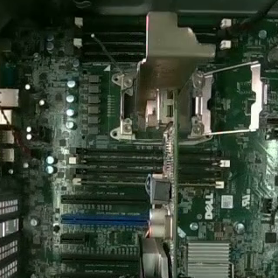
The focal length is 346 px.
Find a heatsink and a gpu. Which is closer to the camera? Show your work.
Heatsink: pixel (209, 264), depth ≈ 34.7 cm
Gpu: pixel (156, 273), depth ≈ 13.9 cm
Compare the depths: 13.9 < 34.7
Answer: gpu
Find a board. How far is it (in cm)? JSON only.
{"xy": [244, 194], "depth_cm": 34.9}
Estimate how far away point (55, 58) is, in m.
0.353
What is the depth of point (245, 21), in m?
0.318
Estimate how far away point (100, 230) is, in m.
0.356
